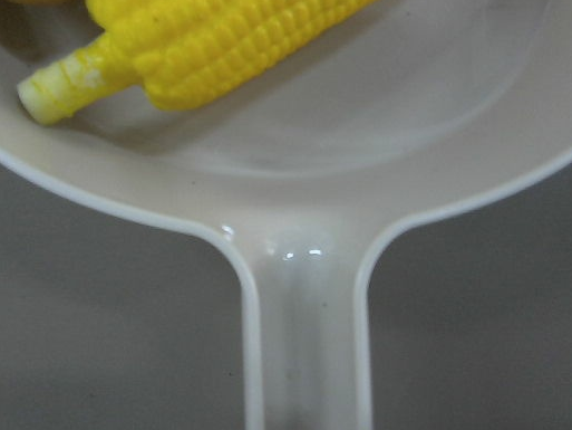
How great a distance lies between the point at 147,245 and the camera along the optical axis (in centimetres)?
22.3

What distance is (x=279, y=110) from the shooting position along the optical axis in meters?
0.19

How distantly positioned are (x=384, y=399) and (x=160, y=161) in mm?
142

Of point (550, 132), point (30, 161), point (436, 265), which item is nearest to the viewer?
point (30, 161)

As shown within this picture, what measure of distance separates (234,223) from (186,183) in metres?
0.03

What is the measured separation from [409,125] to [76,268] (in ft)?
0.49

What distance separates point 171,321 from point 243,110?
9.9cm

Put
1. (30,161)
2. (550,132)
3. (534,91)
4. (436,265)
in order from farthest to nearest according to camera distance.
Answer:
(436,265) → (534,91) → (550,132) → (30,161)

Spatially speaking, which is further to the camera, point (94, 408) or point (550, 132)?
point (94, 408)

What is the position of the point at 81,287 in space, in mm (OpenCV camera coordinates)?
(-89, 32, 224)

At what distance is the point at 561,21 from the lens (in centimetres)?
18.1

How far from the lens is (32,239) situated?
8.73 inches

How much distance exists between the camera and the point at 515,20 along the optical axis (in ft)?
0.63

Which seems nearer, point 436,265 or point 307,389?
point 307,389

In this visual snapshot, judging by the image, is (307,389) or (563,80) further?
(563,80)

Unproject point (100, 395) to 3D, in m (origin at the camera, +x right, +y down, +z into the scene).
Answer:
(-0.082, 0.080, 0.228)

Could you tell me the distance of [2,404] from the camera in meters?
0.23

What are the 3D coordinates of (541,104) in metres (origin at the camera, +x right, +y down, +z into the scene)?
(0.080, -0.034, 0.164)

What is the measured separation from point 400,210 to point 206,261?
10.7 cm

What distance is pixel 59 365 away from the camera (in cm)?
22.6

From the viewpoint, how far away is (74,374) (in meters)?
0.23

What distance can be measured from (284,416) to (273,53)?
103 millimetres

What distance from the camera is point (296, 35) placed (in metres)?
0.15
